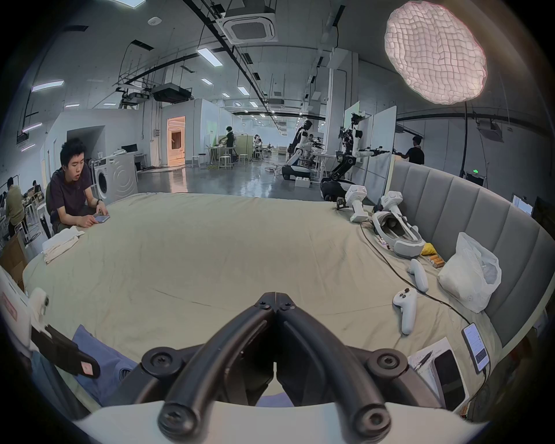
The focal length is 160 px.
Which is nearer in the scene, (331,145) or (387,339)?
(387,339)

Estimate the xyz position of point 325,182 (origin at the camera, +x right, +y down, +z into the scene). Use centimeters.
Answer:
(78.0, -64.7, 257.3)

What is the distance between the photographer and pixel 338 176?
252.6 centimetres

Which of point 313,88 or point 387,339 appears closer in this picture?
point 387,339

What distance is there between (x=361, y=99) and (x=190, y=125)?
272.72 inches

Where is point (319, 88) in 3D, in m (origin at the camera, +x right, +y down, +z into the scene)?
(1.694, -5.431, 5.067)

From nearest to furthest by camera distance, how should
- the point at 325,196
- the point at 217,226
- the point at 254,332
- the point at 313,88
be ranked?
1. the point at 254,332
2. the point at 217,226
3. the point at 325,196
4. the point at 313,88

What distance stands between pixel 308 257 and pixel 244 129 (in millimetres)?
7139

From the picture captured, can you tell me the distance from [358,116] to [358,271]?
2656 mm

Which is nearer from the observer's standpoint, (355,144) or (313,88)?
(355,144)

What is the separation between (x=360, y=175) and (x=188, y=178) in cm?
434.3

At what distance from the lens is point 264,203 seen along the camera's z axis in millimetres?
910

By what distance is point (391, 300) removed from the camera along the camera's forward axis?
32.9cm

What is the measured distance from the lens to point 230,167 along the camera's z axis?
5206 millimetres

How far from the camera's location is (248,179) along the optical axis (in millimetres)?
3906

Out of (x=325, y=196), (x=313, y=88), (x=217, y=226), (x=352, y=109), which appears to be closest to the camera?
(x=217, y=226)

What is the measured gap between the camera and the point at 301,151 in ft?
12.209

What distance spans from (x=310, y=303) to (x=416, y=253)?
477 millimetres

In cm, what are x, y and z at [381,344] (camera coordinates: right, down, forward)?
(20.9, 24.8, 22.6)

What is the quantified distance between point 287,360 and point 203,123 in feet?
24.318

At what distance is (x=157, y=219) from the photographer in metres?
0.628

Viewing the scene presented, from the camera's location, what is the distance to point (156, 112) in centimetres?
466.0

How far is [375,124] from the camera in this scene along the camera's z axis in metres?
2.443
